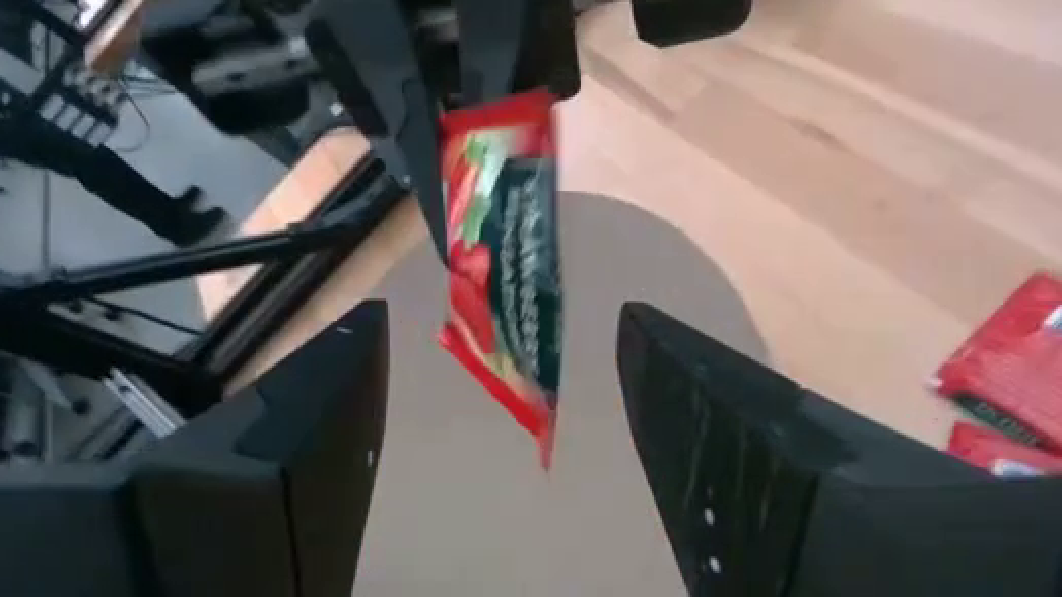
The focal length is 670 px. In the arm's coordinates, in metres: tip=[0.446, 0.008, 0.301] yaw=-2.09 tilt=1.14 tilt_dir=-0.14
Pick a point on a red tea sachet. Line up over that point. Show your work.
Red tea sachet: at (504, 273)
Spot straight below the gripper: (890, 589)
Error right in the image ≈ -0.007 m
Error up in the image ≈ 0.022 m
Image right, in the arm's axes = (cos(yaw), sin(yaw)) = (cos(-2.09), sin(-2.09)) = (-0.496, -0.868)
Image up, in the arm's axes = (-sin(yaw), cos(yaw)) = (0.868, -0.496)
Move = error right × image right + error up × image up = -0.007 × (-0.496, -0.868) + 0.022 × (0.868, -0.496) = (0.023, -0.005) m
New position = tip + move = (0.446, 0.008) + (0.023, -0.005) = (0.469, 0.003) m
Length of the move = √(0.023² + (-0.005)²) = 0.024 m
Lined up before the move (within 0.02 m)? 0.024 ≥ 0.02, so no
